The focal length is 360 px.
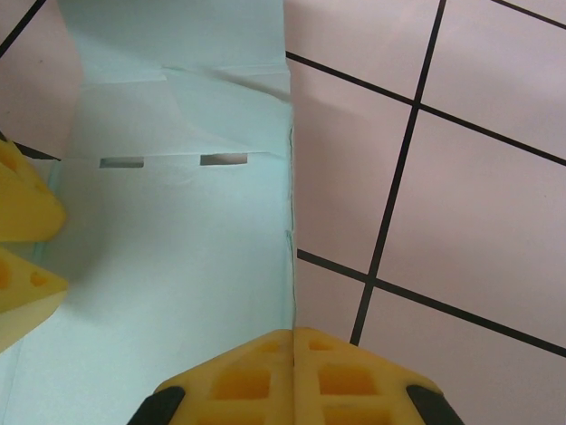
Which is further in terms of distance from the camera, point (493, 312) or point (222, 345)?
point (493, 312)

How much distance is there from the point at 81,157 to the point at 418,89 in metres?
0.174

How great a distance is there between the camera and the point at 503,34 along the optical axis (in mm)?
218

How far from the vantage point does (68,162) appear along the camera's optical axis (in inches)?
6.14

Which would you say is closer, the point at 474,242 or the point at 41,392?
the point at 41,392

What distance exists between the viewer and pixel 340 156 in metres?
0.177

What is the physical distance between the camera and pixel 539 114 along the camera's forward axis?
0.662 ft

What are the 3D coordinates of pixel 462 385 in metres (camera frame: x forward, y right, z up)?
(0.150, 0.077, -0.074)

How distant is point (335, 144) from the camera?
178mm

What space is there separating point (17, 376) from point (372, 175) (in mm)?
166

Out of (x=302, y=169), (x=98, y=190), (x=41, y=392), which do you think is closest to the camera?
(x=41, y=392)

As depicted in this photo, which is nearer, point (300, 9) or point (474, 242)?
point (474, 242)

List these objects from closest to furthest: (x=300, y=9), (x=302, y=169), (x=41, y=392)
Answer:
(x=41, y=392), (x=302, y=169), (x=300, y=9)

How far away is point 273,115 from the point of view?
16.2 centimetres

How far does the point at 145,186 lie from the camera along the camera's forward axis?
6.05 inches

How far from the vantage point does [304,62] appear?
0.192 metres

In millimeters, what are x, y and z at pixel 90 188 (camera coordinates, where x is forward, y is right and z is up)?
(152, -82, 10)

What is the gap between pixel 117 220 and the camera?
0.485 ft

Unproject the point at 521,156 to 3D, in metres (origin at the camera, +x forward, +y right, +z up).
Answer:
(0.191, 0.129, 0.030)

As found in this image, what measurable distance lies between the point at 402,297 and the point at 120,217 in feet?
0.414

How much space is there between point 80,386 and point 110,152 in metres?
0.095

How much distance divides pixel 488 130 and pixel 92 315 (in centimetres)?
21.1

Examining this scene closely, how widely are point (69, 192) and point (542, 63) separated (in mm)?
268
